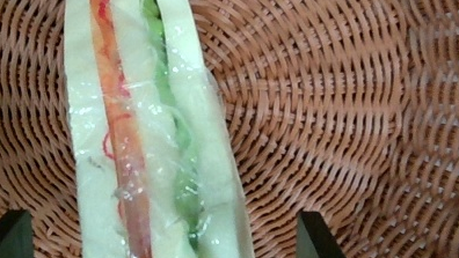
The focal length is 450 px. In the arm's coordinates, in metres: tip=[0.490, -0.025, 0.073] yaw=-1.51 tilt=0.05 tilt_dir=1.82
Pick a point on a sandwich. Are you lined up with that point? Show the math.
Sandwich: pixel (158, 172)
Going straight down, the gripper lands at: (167, 217)
Offset right in the image ≈ 0.001 m
Offset up in the image ≈ 0.027 m
Image right, in the arm's axes = (cos(yaw), sin(yaw)) = (cos(-1.51), sin(-1.51)) = (0.061, -0.998)
Image up, in the arm's axes = (-sin(yaw), cos(yaw)) = (0.998, 0.061)
Move = offset right × image right + offset up × image up = 0.001 × (0.061, -0.998) + 0.027 × (0.998, 0.061) = (0.027, 0.001) m
New position = tip + move = (0.490, -0.025) + (0.027, 0.001) = (0.517, -0.024) m
Distance to move = √(0.027² + 0.001²) = 0.027 m
Lined up (within 0.02 m)? 0.027 ≥ 0.02, so no
